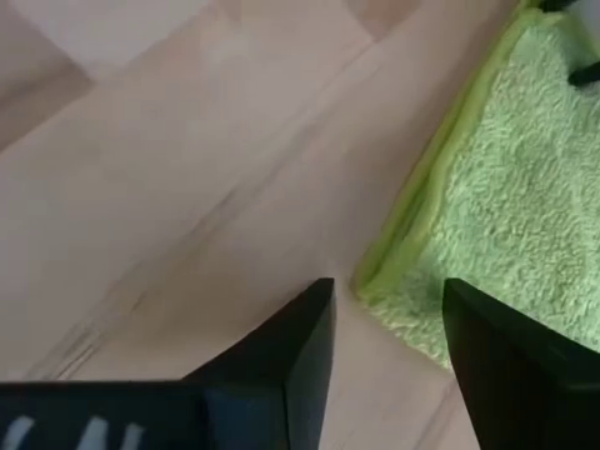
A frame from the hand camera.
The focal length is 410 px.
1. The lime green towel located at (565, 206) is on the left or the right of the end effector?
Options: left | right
right
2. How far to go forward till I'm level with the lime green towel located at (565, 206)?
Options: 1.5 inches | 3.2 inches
1.5 inches
